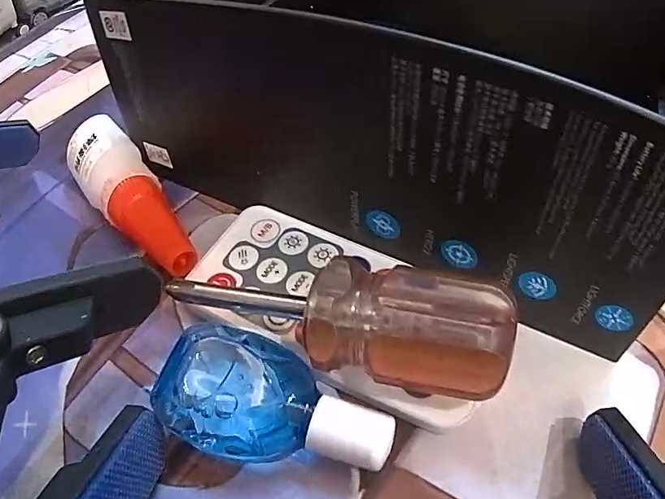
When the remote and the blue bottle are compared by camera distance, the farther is the remote.
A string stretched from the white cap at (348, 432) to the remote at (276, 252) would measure 6.0 cm.
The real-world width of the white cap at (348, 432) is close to 1.8 cm.
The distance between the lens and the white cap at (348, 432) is 10.1 cm.
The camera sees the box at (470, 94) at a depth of 8.9 cm.
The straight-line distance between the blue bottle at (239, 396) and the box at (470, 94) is 7.8 cm.
